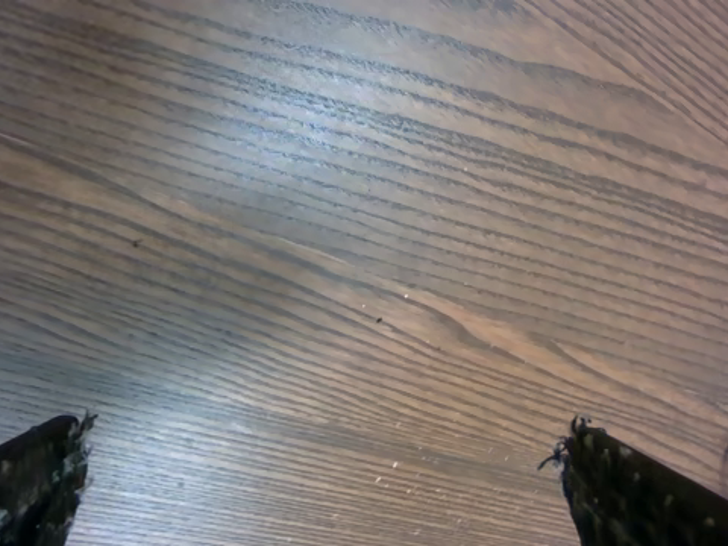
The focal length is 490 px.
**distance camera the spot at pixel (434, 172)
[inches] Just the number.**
8.0

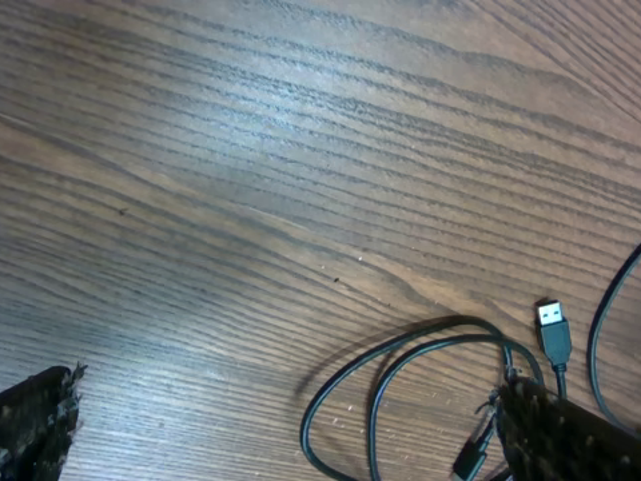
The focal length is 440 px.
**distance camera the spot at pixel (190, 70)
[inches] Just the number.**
6.5

